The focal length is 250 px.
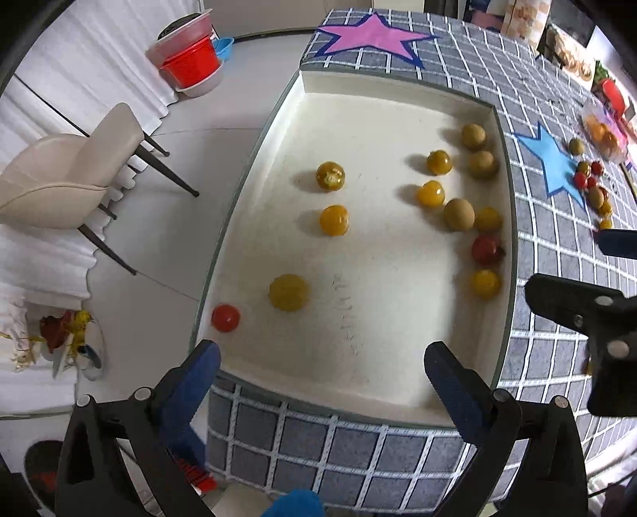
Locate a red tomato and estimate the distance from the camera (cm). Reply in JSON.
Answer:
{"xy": [486, 249], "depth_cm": 15.0}

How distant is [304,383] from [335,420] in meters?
0.04

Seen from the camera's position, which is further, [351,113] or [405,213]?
[351,113]

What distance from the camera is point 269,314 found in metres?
0.18

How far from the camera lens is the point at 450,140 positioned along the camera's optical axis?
190mm

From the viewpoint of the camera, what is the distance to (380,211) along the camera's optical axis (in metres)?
0.18

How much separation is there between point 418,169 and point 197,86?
4.838ft

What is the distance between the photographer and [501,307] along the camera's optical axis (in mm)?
139

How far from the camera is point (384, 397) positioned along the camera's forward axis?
0.16 m

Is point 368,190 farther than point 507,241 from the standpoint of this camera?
Yes

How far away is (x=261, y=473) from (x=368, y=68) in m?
0.45

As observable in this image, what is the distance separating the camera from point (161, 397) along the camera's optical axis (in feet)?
0.20

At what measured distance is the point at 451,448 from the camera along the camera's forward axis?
0.14 metres

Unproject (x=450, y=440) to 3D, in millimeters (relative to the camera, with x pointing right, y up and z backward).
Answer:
(104, -136, -141)

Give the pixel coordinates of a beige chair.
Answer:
(67,179)

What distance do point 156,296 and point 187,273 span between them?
0.19m

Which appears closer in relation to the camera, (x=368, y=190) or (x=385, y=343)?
(x=385, y=343)

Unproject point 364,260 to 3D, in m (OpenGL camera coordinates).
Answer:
(0.031, 0.008, -0.176)

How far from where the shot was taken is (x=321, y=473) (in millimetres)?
149

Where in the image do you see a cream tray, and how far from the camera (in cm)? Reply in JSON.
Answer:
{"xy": [382, 111], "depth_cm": 20.6}
